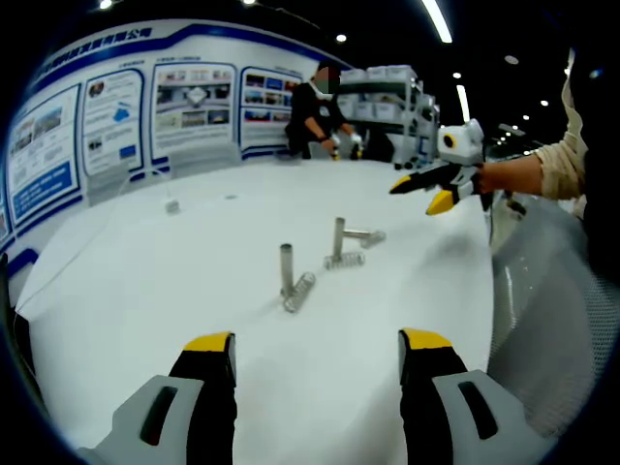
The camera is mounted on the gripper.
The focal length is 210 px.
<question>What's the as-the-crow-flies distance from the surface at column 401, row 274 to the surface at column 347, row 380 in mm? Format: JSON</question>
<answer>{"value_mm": 159}</answer>
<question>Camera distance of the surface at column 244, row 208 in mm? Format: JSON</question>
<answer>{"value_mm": 438}</answer>
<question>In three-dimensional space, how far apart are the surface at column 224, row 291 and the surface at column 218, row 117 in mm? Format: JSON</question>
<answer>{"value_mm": 2223}</answer>
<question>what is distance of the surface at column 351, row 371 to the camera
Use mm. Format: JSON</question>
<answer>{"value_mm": 132}</answer>
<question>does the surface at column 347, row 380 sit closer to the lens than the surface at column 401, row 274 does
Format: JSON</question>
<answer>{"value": true}</answer>
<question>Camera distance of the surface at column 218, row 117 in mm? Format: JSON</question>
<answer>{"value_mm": 1741}</answer>
